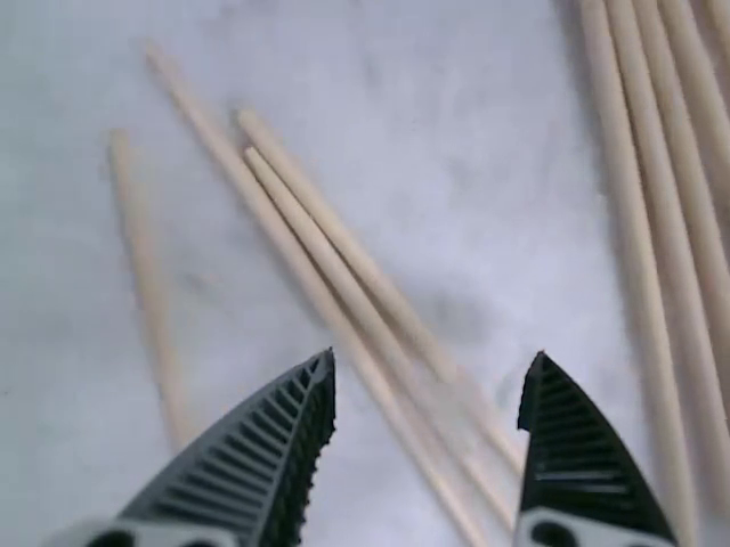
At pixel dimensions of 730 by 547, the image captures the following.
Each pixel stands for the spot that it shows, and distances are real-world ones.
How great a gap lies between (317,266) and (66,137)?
0.070 metres

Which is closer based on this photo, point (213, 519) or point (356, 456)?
point (213, 519)

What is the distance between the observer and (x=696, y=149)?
127 mm

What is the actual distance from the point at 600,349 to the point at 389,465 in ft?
0.229

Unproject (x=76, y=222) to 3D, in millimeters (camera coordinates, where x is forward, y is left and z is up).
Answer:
(136, 72, 12)

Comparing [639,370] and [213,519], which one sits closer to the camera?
[213,519]

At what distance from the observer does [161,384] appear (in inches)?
5.90

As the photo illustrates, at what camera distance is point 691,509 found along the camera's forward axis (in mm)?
154

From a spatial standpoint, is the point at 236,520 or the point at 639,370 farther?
the point at 639,370

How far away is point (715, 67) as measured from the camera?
0.119 metres

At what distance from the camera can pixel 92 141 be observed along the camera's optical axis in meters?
0.130

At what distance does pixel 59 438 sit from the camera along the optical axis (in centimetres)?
15.5

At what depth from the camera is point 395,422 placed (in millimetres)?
151

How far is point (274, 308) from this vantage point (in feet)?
0.469

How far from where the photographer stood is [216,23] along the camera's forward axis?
0.122 m

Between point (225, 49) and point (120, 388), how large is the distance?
3.86 inches

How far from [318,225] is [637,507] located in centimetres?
9.0

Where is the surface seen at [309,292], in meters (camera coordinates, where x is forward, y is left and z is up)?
(0.141, 0.012, -0.007)

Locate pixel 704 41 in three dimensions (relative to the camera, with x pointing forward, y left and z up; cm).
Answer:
(11.7, -8.0, 5.1)

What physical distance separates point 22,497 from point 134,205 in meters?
0.102
